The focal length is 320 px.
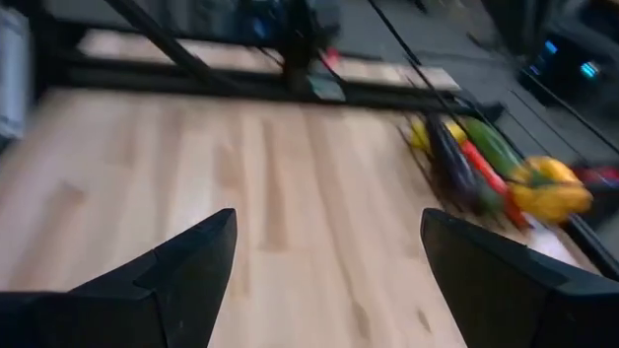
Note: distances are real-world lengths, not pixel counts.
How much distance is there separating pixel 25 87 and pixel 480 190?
0.610 meters

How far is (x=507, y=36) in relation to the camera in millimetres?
297

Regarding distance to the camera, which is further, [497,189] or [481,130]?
[481,130]

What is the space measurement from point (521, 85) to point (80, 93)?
3506 millimetres

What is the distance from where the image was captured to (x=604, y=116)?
103.59 inches

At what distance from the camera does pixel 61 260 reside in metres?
0.295

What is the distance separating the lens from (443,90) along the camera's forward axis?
26.17 inches

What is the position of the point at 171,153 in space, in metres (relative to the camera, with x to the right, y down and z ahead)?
(-0.181, -0.027, 0.416)

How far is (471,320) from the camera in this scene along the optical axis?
0.082m

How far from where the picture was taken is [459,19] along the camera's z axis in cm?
400.8

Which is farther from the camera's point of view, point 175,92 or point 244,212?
point 175,92

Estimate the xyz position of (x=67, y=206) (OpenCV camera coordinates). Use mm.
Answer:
(-257, 35, 334)

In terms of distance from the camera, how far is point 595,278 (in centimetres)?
6.2

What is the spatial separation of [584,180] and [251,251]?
5.345ft

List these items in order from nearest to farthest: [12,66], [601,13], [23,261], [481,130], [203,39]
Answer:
[23,261] < [12,66] < [481,130] < [203,39] < [601,13]

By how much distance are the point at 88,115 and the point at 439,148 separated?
50.7cm

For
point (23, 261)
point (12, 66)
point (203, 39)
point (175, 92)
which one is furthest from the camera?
point (203, 39)

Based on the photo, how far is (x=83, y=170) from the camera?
0.370 metres

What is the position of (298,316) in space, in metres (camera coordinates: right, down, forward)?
(-0.011, 0.135, 0.304)

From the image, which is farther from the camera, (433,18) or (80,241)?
(433,18)

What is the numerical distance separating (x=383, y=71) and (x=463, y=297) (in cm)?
67.7

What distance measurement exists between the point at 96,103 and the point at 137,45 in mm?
189

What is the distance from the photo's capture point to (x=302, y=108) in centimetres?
54.7
